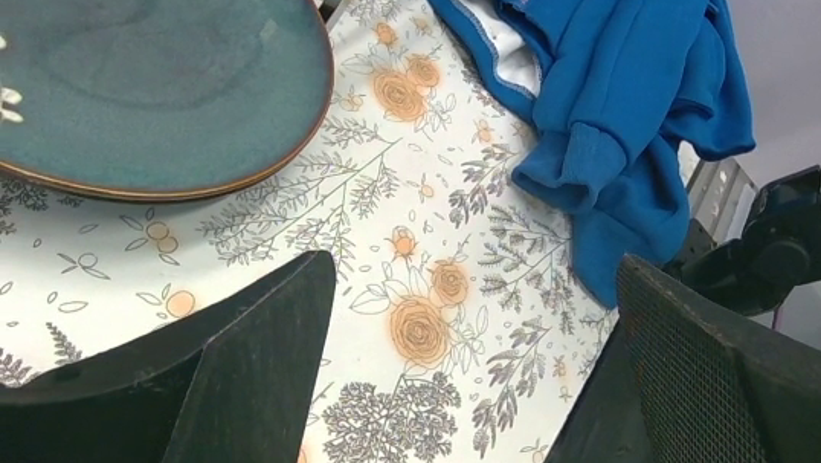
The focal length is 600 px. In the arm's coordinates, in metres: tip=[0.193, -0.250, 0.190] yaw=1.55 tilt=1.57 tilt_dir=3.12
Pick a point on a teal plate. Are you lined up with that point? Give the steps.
Teal plate: at (168, 54)
Where the gripper would land if lowered straight down: (228, 436)
Error right in the picture ≈ -0.086 m
Error up in the picture ≈ 0.165 m
Picture right, in the arm's axes = (cos(yaw), sin(yaw)) = (cos(1.55), sin(1.55)) = (0.021, 1.000)
Picture up, in the arm's axes = (-sin(yaw), cos(yaw)) = (-1.000, 0.021)
Move = error right * picture right + error up * picture up = -0.086 * (0.021, 1.000) + 0.165 * (-1.000, 0.021) = (-0.167, -0.083) m
Target = tip + move = (0.193, -0.250) + (-0.167, -0.083) = (0.026, -0.333) m
Distance to move = sqrt((-0.167)^2 + (-0.083)^2) = 0.186 m
Lined up (within 0.02 m)? 0.186 >= 0.02, so no
